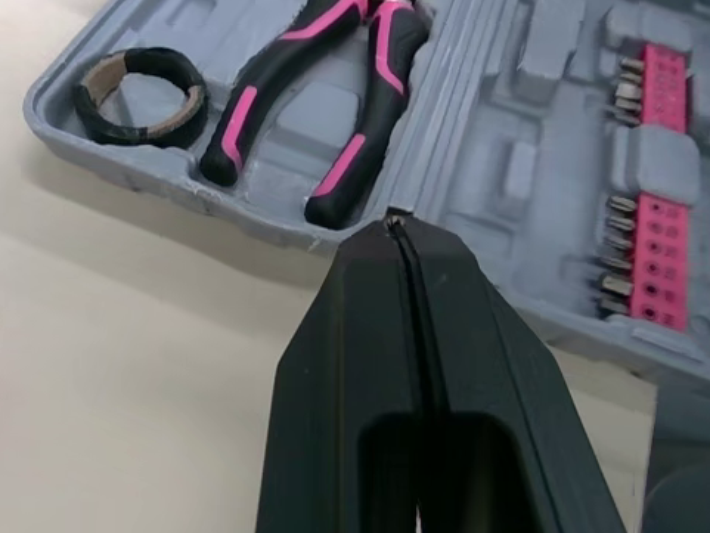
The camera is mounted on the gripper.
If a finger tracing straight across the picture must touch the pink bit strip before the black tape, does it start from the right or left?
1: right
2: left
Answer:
1
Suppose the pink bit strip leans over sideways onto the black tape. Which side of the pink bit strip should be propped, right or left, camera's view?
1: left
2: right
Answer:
1
